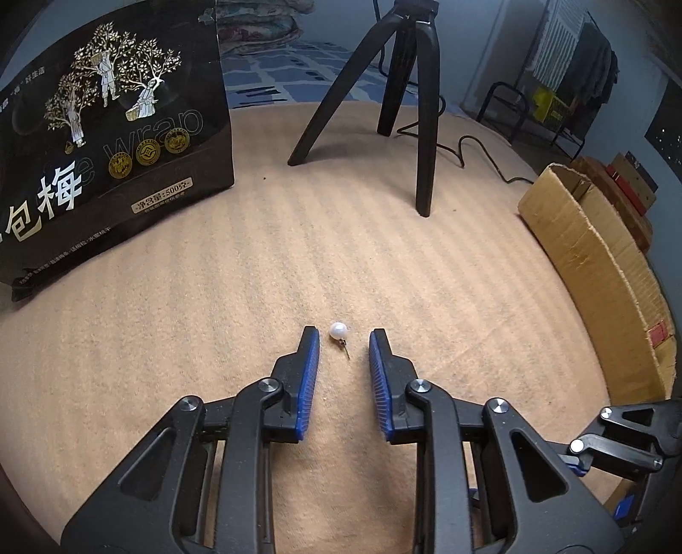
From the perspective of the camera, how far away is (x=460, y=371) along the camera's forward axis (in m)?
0.13

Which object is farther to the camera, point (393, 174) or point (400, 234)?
point (393, 174)

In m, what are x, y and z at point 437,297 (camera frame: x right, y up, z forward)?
(0.059, -0.017, 0.153)

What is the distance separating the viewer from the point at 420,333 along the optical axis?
0.449ft

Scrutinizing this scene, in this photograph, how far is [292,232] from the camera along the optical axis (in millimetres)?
164

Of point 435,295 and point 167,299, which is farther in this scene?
point 435,295

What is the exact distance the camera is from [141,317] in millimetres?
112

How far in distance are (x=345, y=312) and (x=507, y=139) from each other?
1.80m

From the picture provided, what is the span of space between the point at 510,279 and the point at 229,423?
0.20 m

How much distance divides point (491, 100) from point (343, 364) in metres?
2.34

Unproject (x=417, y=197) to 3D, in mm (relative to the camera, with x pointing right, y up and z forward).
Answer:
(61, 58, 201)

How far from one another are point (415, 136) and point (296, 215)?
203 millimetres

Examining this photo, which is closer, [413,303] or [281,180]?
[413,303]

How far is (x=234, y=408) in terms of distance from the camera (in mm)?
66

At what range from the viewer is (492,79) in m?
1.39

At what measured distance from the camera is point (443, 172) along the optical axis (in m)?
0.24

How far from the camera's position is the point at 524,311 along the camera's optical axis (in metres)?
0.16
